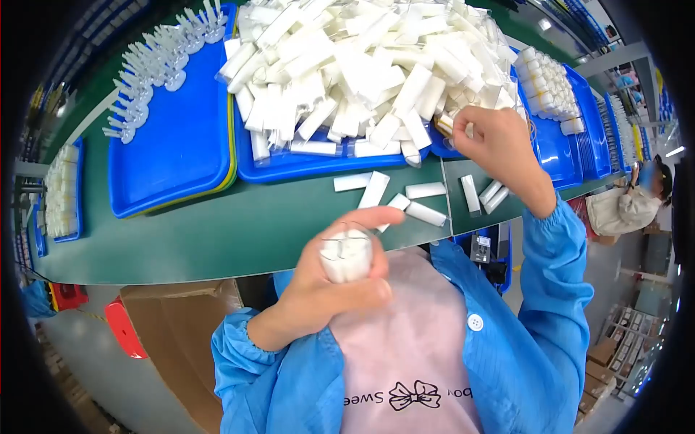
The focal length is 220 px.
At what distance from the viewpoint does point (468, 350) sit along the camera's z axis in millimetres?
158

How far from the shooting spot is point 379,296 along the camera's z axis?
14.3 centimetres

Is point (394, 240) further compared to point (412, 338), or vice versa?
point (394, 240)

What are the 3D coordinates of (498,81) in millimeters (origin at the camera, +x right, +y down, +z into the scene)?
(182, -165, 194)

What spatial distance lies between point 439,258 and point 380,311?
0.667ft

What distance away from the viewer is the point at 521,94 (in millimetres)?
290

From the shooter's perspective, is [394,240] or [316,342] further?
[394,240]

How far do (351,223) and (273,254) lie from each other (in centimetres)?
16.3

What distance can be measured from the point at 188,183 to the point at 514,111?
377mm

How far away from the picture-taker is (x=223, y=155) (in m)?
0.212

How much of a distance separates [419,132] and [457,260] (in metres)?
0.290

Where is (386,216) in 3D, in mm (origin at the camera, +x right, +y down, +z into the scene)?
(27, 2, 171)

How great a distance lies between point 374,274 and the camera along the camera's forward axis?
169mm

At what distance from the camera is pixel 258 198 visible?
273 mm

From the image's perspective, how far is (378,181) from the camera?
0.856 ft

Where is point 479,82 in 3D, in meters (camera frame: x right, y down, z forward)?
(0.143, -0.148, 0.186)

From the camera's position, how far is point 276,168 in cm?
25.9

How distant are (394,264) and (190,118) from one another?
1.208 ft

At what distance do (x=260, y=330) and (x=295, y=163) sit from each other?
0.201 meters

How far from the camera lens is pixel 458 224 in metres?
0.309
